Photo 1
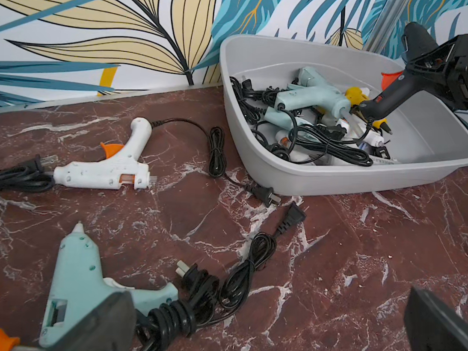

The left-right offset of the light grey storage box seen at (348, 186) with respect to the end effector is 12.1 centimeters right.
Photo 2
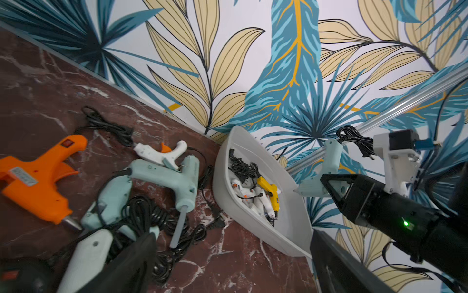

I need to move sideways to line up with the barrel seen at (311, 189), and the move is 16.7 centimeters right.
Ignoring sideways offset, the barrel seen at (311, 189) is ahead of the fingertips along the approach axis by 21.3 centimeters.
